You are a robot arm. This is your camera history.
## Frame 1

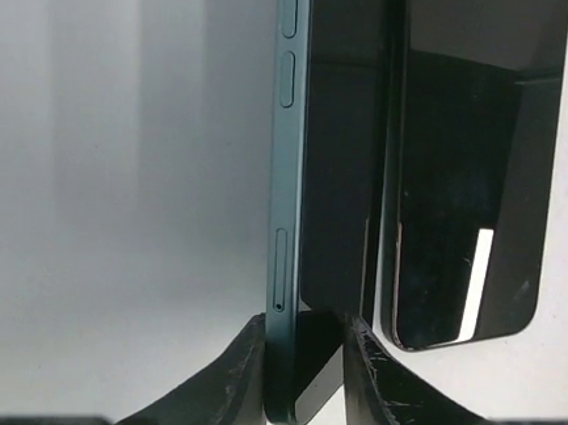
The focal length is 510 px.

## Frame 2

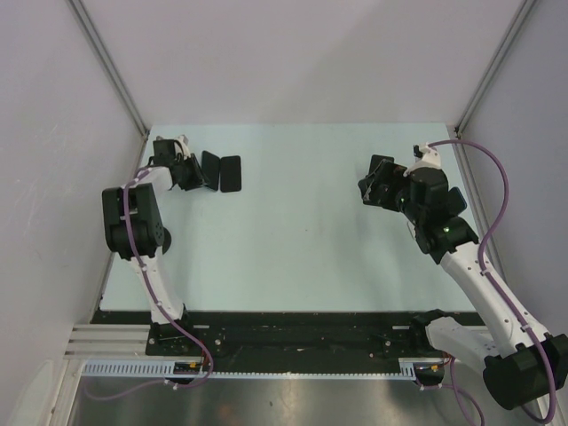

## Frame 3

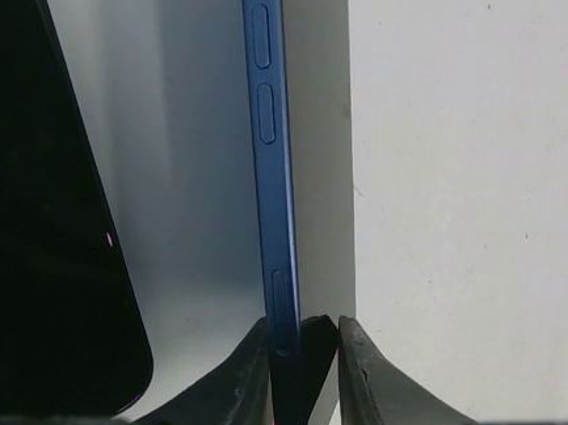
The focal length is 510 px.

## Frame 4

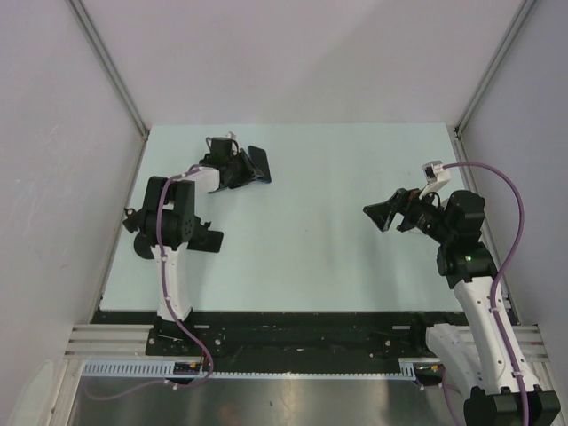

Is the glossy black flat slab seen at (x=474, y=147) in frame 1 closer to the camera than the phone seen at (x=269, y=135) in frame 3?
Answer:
no
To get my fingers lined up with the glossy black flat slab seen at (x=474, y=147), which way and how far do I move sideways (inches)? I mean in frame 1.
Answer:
2.4 in to the right
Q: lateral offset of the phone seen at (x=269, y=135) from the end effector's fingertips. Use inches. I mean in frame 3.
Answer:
0.3 in to the left
